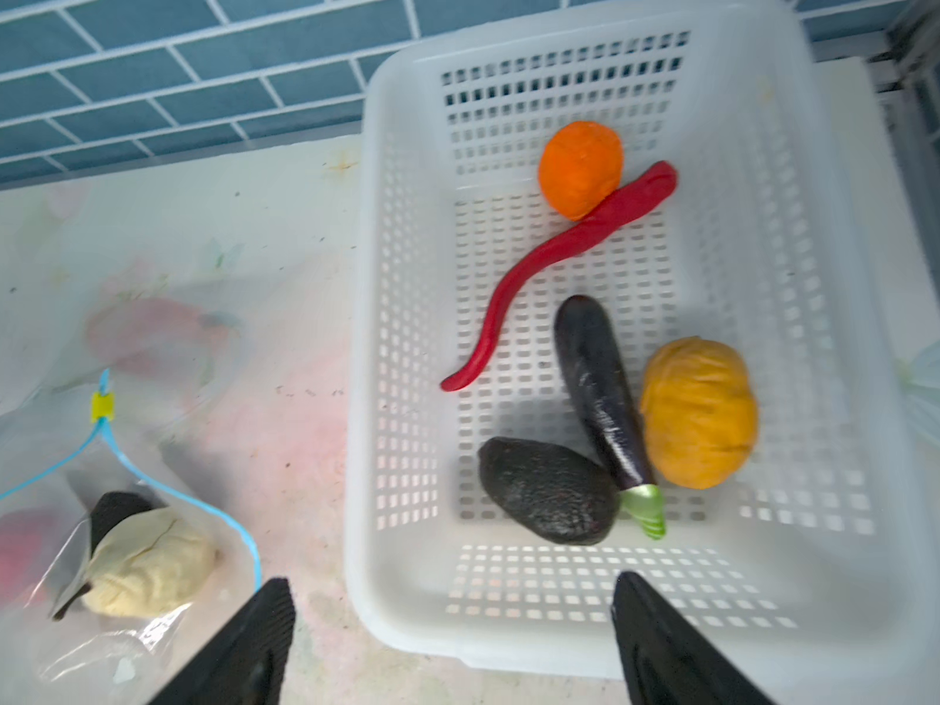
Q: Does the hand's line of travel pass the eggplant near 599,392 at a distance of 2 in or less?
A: No.
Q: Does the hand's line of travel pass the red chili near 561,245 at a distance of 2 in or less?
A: No.
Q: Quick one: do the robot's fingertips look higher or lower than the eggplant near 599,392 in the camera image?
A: Lower.
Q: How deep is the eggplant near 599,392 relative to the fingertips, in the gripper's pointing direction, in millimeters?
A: 157 mm.
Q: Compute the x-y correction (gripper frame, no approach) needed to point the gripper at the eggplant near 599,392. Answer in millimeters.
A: 100 mm to the right; 39 mm down.
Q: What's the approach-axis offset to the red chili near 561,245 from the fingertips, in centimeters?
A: 25.5 cm.
